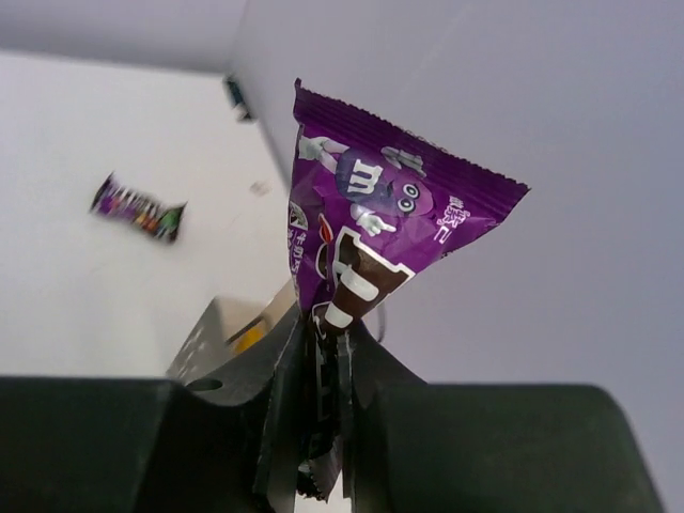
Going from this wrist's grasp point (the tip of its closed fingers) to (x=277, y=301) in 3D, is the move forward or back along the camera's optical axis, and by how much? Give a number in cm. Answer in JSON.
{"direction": "forward", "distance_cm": 22.8}

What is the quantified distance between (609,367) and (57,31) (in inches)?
34.47

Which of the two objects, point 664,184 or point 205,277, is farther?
point 205,277

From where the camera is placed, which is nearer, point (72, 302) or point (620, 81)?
point (620, 81)

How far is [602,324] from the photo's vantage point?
0.368 m

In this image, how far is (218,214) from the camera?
25.67 inches

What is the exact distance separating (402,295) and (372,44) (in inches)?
13.14

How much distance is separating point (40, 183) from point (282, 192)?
0.351 metres

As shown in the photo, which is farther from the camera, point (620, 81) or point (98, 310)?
point (98, 310)

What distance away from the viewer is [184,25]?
730mm

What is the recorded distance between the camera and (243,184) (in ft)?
2.309

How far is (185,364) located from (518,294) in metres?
0.350

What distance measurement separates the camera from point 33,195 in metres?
0.532

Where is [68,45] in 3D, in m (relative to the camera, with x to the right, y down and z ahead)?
(-0.449, -0.357, 0.678)

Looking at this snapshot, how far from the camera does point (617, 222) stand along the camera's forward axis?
0.349 meters

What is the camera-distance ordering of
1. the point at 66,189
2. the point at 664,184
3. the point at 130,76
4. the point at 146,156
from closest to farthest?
the point at 664,184
the point at 66,189
the point at 146,156
the point at 130,76

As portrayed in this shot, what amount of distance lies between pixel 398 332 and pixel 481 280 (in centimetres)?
16.5

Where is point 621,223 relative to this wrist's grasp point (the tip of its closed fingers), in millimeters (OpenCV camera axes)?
(240, -49, 197)

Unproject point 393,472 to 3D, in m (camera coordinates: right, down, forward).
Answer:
(0.004, 0.016, 0.032)

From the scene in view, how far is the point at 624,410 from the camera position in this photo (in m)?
0.362

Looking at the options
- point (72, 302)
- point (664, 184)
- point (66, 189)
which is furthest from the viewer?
point (66, 189)

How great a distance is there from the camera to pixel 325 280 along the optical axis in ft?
0.349

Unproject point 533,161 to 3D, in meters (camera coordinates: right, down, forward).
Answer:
(0.184, -0.097, 0.399)

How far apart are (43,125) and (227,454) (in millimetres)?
704

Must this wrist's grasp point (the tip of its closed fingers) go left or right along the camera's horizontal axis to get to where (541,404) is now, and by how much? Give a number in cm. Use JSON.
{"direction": "right", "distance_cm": 2.2}

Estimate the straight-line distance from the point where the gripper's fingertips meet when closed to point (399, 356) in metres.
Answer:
0.465

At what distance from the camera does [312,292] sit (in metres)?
0.110
